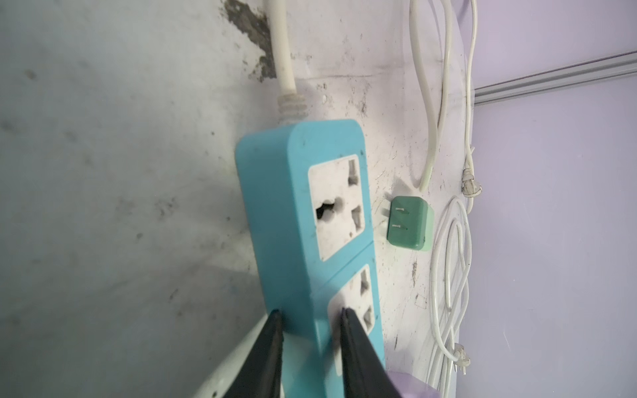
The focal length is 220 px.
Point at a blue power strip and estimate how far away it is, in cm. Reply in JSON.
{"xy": [302, 281], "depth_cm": 8.0}
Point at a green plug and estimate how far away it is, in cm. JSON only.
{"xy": [410, 228], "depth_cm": 18.5}
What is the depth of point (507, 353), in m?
0.493
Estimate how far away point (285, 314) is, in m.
0.090
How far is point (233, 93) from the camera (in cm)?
8.8
